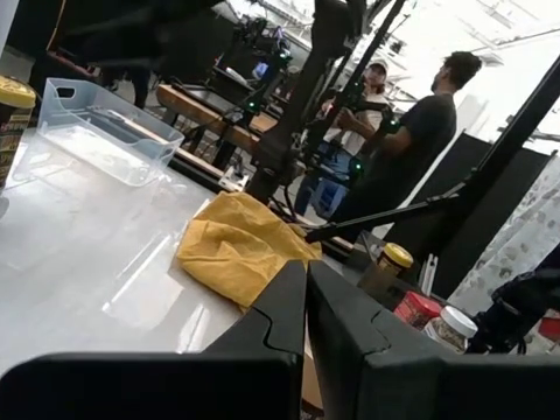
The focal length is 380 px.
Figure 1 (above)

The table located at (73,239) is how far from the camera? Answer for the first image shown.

approximately 0.39 meters

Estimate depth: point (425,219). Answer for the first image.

approximately 0.79 meters

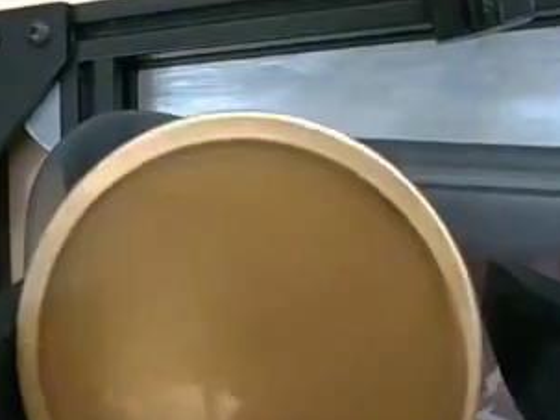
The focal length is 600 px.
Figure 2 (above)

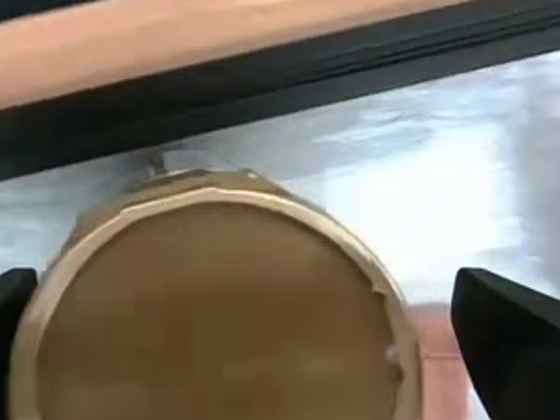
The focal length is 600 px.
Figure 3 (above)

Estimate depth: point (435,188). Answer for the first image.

approximately 3.54 meters

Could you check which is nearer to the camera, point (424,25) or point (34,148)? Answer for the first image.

point (34,148)

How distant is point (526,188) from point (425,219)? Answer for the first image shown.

approximately 2.80 meters

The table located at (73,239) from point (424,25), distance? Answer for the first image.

approximately 4.74 meters

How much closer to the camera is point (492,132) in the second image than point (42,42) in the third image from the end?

3.03 meters

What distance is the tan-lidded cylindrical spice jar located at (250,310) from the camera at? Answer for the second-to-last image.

approximately 0.08 meters

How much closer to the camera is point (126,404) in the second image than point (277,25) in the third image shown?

0.09 meters

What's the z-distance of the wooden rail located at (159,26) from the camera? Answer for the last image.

approximately 0.17 meters

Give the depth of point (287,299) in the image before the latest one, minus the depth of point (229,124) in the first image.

-1.66 meters

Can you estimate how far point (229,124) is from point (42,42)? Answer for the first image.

approximately 2.56 meters

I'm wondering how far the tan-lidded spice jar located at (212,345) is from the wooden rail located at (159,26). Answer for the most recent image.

approximately 0.12 meters

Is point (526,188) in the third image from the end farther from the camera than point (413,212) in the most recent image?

yes

